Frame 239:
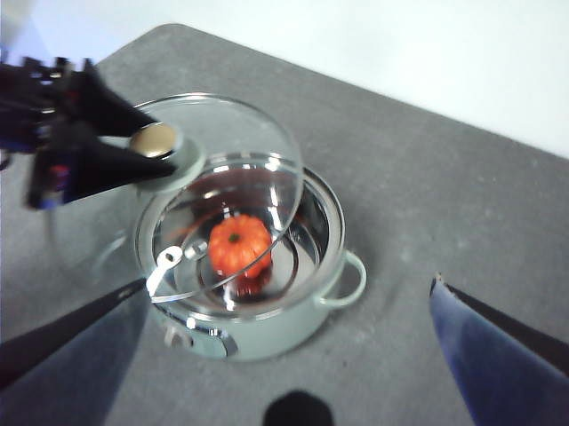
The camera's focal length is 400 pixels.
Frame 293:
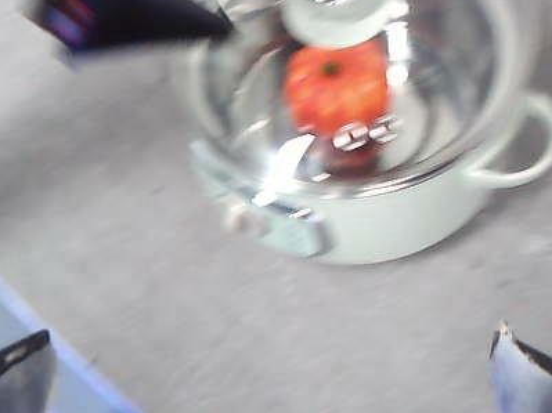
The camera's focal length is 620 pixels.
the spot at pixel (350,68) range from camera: 45.0 cm
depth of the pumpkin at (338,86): 44.8 cm
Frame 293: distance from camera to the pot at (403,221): 41.5 cm
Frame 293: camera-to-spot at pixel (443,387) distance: 45.0 cm
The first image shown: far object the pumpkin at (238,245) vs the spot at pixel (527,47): the spot at pixel (527,47)
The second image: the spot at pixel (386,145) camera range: 51.2 cm
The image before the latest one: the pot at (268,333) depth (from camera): 42.0 cm
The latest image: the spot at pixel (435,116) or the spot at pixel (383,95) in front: the spot at pixel (383,95)
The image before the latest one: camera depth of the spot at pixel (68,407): 8.8 cm
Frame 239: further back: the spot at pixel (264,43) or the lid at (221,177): the spot at pixel (264,43)
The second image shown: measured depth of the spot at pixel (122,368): 49.2 cm
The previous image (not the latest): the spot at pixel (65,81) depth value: 30.8 cm
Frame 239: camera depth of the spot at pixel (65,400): 8.7 cm
